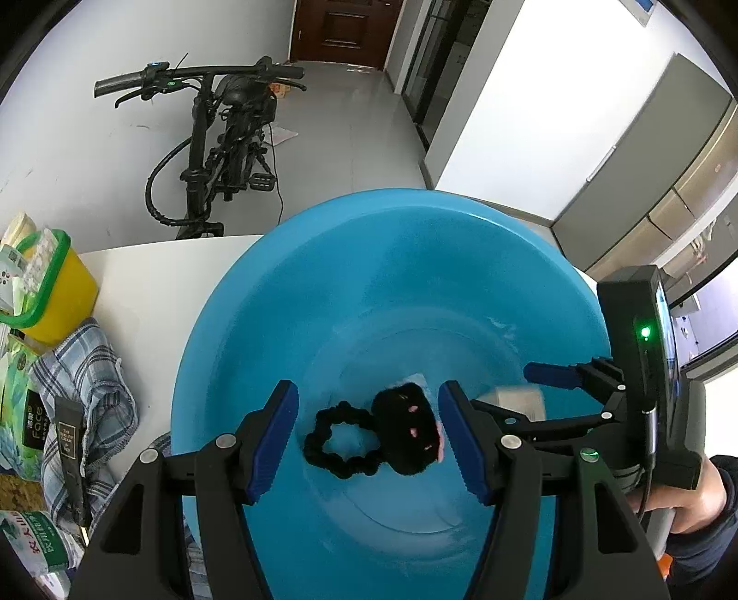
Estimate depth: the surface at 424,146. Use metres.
Its depth is about 1.788 m.
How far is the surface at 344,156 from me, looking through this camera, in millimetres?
Approximately 1535 mm.
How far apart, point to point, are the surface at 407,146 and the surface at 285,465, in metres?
They're about 2.042 m apart.
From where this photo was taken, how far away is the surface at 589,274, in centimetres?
The depth is 134.4 cm.
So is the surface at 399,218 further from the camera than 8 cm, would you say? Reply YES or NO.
YES.
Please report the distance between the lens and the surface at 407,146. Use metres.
Close to 1.739 m.
